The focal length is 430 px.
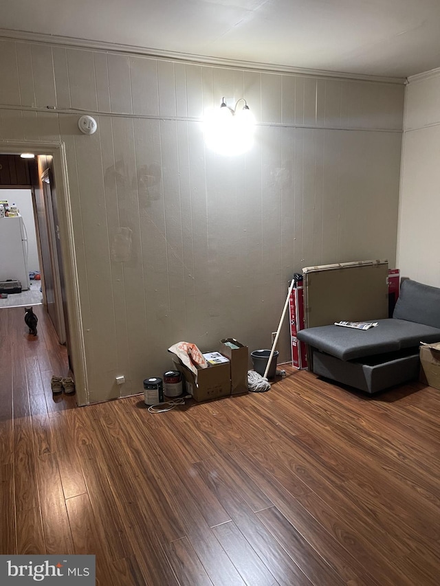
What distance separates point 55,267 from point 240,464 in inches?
123

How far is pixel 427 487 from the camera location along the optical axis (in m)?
2.29

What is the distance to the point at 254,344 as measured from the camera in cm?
396

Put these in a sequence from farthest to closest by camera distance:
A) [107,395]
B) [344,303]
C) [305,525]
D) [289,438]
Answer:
[344,303] → [107,395] → [289,438] → [305,525]

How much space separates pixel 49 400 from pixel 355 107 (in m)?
3.74

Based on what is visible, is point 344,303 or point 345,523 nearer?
point 345,523

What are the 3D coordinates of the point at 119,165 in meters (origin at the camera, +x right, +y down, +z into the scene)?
(-0.74, -0.94, 3.20)

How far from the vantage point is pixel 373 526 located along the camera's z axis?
6.64 feet

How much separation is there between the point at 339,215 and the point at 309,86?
3.88 ft

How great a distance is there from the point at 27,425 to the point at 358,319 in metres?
2.97

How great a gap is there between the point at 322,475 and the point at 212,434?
2.59 feet

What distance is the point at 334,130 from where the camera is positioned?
3.97 metres

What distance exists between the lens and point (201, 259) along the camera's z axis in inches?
141

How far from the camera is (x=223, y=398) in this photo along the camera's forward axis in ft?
11.4

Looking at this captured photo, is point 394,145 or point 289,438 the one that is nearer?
point 289,438

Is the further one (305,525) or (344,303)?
(344,303)

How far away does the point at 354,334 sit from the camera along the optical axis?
3.62m

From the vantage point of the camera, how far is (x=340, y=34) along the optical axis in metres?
2.93

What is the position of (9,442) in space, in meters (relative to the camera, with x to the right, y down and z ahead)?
(-1.37, 0.98, 2.82)

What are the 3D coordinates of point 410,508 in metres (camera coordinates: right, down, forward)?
(0.94, 1.07, 2.14)

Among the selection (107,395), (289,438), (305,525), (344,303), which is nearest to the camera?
(305,525)

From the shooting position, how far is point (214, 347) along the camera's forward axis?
12.3 ft

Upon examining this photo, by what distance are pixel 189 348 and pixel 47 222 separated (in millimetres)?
2655
